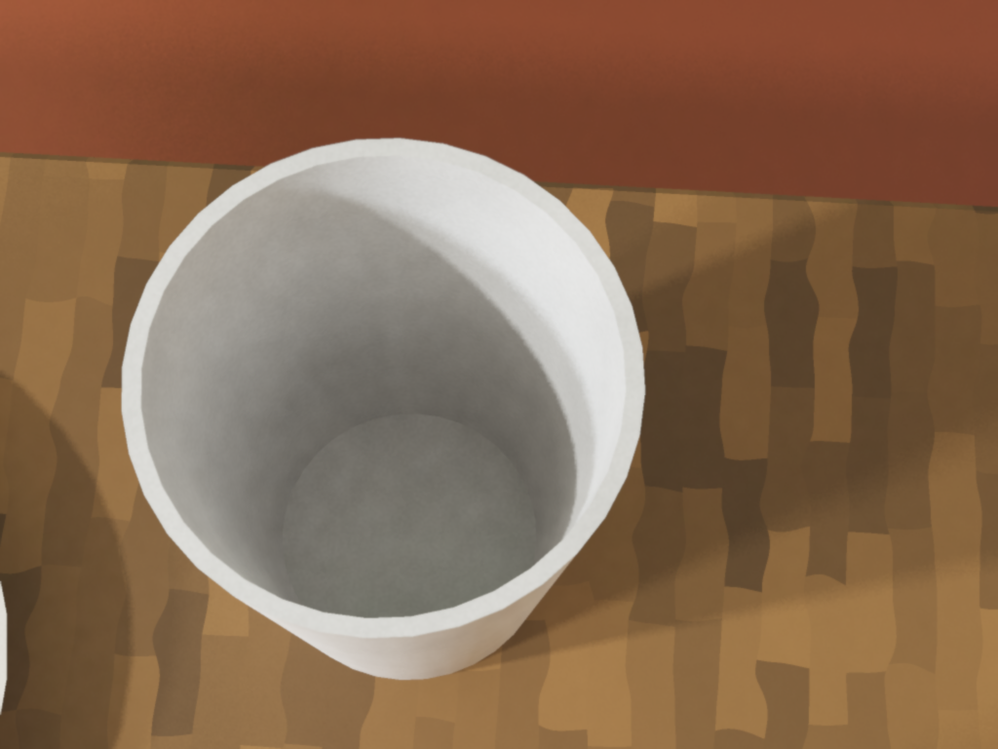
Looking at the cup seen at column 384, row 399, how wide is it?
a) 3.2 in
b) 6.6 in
a)
